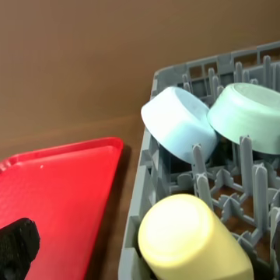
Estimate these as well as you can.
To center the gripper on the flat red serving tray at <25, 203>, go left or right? Left.
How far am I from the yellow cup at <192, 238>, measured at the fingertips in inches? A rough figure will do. 3 inches.
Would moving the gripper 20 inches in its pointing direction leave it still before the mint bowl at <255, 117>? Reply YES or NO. NO.
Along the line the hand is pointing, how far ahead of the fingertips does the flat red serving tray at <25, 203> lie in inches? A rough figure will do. 11 inches.
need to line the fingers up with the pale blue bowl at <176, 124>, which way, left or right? Right.
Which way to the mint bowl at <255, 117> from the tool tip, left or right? Right.
